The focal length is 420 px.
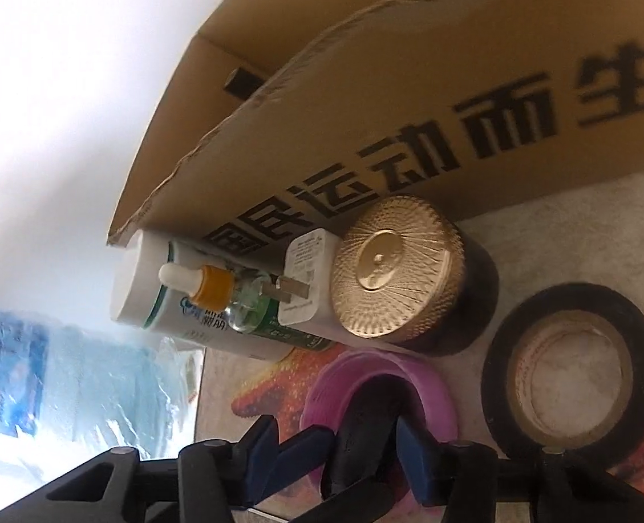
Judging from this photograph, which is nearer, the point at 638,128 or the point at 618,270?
the point at 638,128

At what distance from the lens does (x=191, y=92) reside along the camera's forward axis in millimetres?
311

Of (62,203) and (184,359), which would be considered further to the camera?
(62,203)

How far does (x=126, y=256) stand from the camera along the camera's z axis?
0.698 feet

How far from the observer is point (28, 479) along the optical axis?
408 millimetres

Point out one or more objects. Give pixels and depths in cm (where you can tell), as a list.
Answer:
- black tape roll (570,373): 12.4 cm
- water jug (28,368)
- fob (368,425): 14.2 cm

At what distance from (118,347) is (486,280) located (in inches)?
22.32

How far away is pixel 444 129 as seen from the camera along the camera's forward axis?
0.414ft

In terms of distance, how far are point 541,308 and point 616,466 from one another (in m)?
0.059

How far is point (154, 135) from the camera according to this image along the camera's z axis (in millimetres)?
283

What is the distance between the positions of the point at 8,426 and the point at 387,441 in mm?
505

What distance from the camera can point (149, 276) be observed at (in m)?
0.191

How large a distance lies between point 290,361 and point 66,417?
1.283ft

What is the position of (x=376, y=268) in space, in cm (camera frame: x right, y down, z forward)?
(1.9, 0.3, 15.3)

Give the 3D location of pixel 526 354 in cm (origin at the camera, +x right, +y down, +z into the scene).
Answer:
(6.9, 3.0, 13.0)

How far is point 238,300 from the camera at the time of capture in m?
0.192

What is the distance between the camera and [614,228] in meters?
0.129

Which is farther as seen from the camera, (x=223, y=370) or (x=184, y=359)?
(x=184, y=359)
